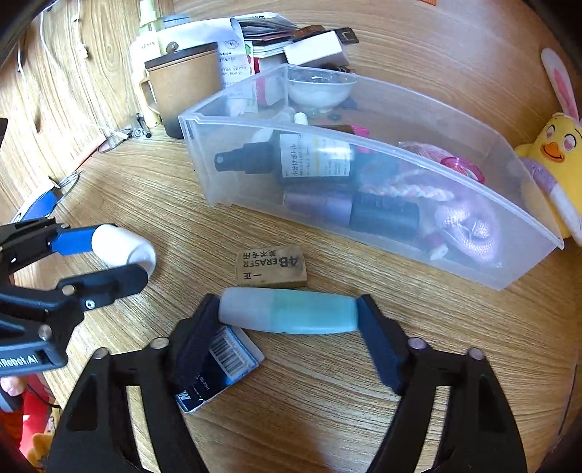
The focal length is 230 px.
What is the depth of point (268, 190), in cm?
13.8
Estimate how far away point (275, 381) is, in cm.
9.9
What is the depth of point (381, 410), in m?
0.09
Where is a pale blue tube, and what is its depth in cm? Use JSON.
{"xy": [279, 311], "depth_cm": 10.6}
